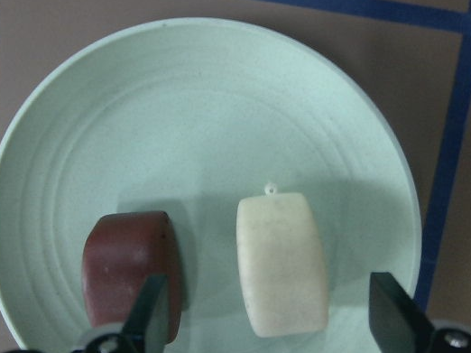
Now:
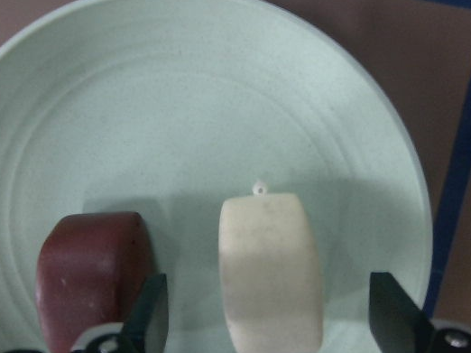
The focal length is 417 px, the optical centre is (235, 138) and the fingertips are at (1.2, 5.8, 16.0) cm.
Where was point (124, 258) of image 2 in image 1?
[156, 250]
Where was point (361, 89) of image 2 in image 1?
[355, 102]
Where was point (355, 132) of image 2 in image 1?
[352, 139]
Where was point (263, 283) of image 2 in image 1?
[276, 268]
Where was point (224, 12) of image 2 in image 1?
[237, 39]
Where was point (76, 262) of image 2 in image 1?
[115, 253]
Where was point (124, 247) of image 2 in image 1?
[155, 241]
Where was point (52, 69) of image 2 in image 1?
[92, 90]
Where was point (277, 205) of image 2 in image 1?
[286, 203]
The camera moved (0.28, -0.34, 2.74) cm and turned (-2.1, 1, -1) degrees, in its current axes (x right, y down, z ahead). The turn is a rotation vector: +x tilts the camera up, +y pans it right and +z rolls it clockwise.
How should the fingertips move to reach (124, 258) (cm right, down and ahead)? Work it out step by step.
In image 1: (156, 250)
Lens distortion: small
Corrected for the turn = (156, 250) rotated by (2.1, -1, 1) degrees = (147, 233)
Parallax in y = 233 - 258 = -25 px
Pixels from centre = 233 - 138 = 95 px
Depth = (focal length · move down - pixels from centre · move ahead) / parallax = (417 · (-0.34) - 95 · 2.74) / (-25) = (-141.78 - 260.3) / (-25) = -402.08 / (-25) = 16.1 cm
Right of the camera = (x - centre x) · depth / focal length = (124 - 235) · 16.1 / 417 = -4.3 cm
Down from the camera = (y - centre y) · depth / focal length = (258 - 138) · 16.1 / 417 = 4.6 cm
From the fingertips = (right, down, depth) - fingertips = (-4.3, 4.6, 16.1) - (1.2, 5.8, 16.0) = (-5.5, -1.2, 0.1) cm
Would closing now pinch that exact spot? no
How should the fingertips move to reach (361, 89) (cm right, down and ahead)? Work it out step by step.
In image 1: (355, 102)
Lens distortion: small
Corrected for the turn = (355, 102) rotated by (2.1, -1, 1) degrees = (348, 89)
Parallax in x = 348 - 361 = -13 px
Pixels from centre = 348 - 235 = 113 px
Depth = (focal length · move right - pixels from centre · move ahead) / parallax = (417 · 0.28 - 113 · 2.74) / (-13) = (116.76 - 309.62) / (-13) = -192.86 / (-13) = 14.8 cm
Right of the camera = (x - centre x) · depth / focal length = (361 - 235) · 14.8 / 417 = 4.5 cm
Down from the camera = (y - centre y) · depth / focal length = (89 - 138) · 14.8 / 417 = -1.7 cm
From the fingertips = (right, down, depth) - fingertips = (4.5, -1.7, 14.8) - (1.2, 5.8, 16.0) = (3.3, -7.5, -1.2) cm
Would closing now pinch that exact spot? no
